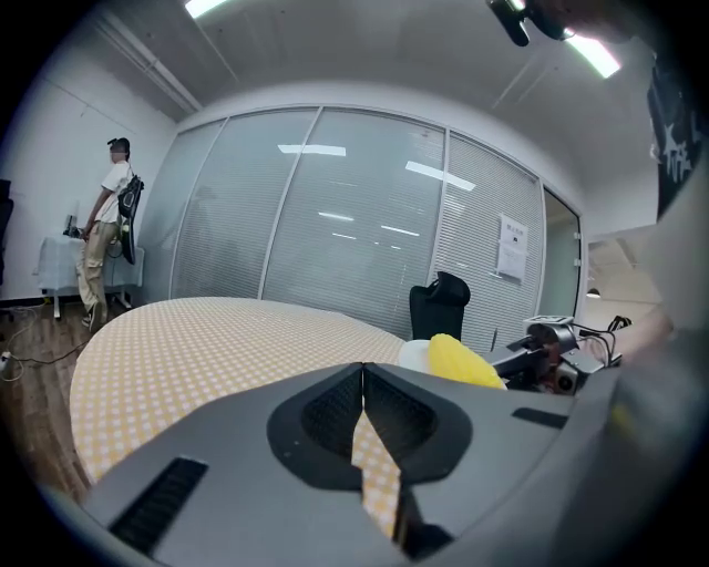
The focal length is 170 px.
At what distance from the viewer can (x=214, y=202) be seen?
1067mm

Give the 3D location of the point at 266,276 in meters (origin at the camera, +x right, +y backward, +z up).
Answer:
(-0.620, -1.065, 0.050)

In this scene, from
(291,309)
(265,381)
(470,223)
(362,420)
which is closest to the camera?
(362,420)

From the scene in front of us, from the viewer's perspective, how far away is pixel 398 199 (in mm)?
1046

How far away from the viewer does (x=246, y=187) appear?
1.062 m

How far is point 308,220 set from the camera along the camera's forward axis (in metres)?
1.058

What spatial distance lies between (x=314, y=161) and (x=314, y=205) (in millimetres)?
377

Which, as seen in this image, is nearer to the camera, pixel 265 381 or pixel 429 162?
pixel 265 381

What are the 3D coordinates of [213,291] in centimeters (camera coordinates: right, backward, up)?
(-112.4, -107.2, -6.5)

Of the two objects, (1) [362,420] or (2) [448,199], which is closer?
(1) [362,420]

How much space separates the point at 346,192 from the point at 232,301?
3.122ft

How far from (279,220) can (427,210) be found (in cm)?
101.9

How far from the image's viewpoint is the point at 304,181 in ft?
3.465

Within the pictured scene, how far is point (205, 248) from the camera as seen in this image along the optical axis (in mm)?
1071

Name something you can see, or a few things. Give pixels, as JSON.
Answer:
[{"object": "corn", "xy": [461, 360]}, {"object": "person", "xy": [109, 222]}]

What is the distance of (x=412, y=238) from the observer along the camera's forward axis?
104.6 cm

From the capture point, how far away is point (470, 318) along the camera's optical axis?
40.91 inches

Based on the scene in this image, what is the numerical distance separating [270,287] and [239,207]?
685 millimetres
